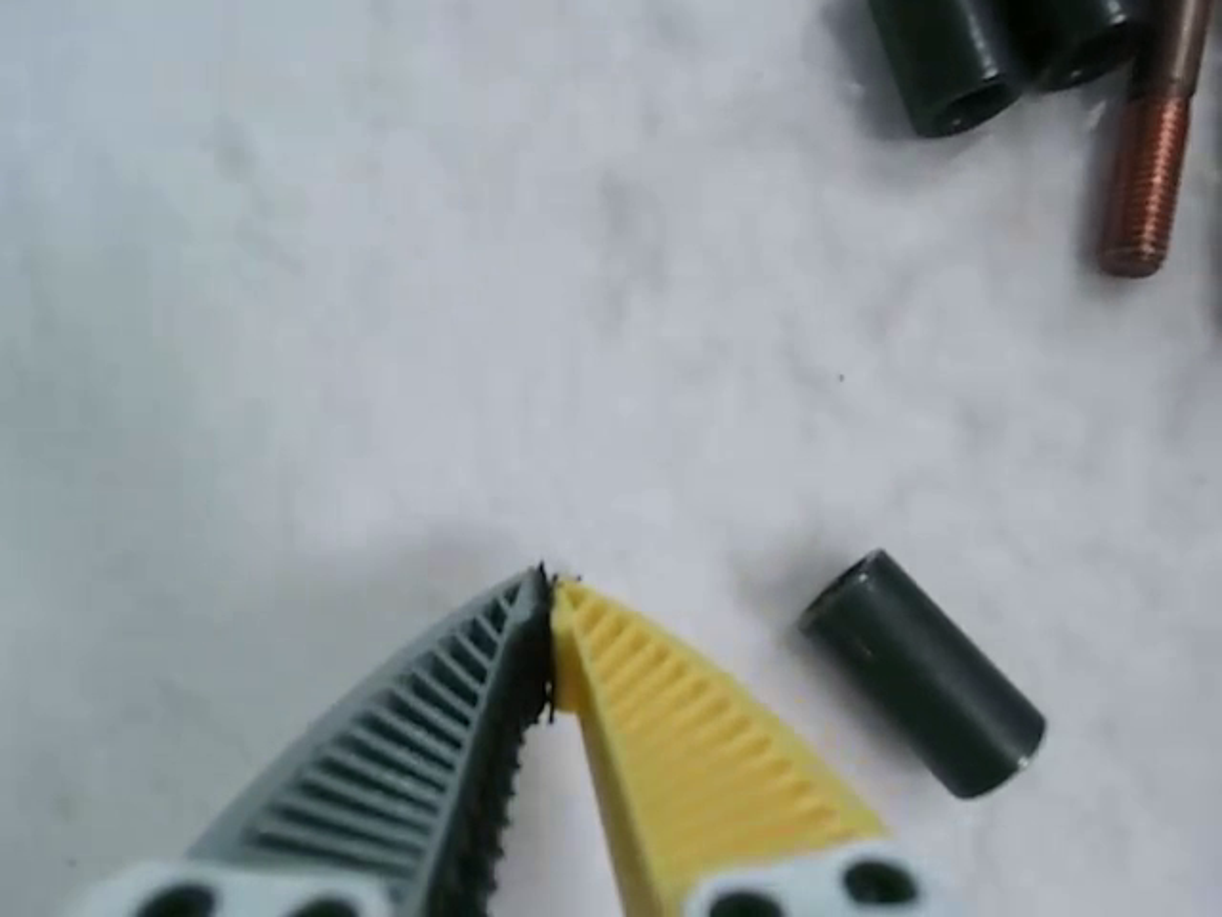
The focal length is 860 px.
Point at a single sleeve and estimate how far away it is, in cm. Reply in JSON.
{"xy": [921, 673], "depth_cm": 12.3}
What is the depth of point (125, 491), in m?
0.154
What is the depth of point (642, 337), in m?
0.149
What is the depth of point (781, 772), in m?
0.091
